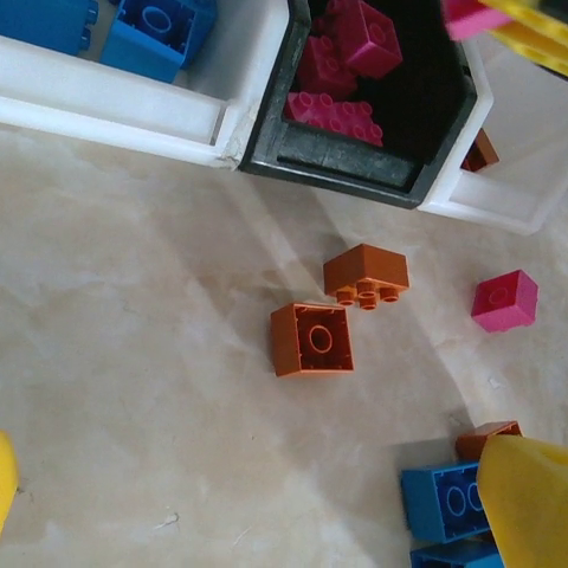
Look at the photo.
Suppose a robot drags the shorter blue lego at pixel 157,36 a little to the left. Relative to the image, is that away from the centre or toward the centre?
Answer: away from the centre
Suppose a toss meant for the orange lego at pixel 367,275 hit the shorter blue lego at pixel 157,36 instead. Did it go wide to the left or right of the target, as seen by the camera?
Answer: left
